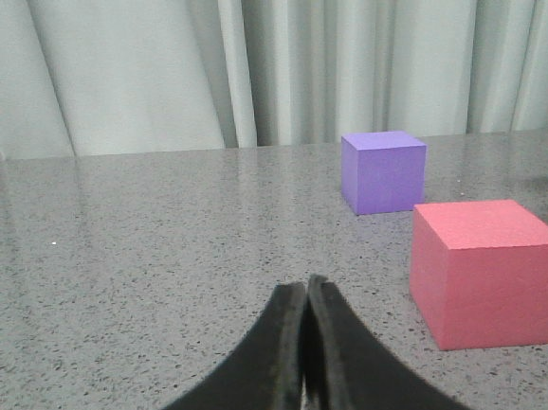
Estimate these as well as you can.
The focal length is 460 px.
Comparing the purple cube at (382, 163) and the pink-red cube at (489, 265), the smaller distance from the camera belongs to the pink-red cube.
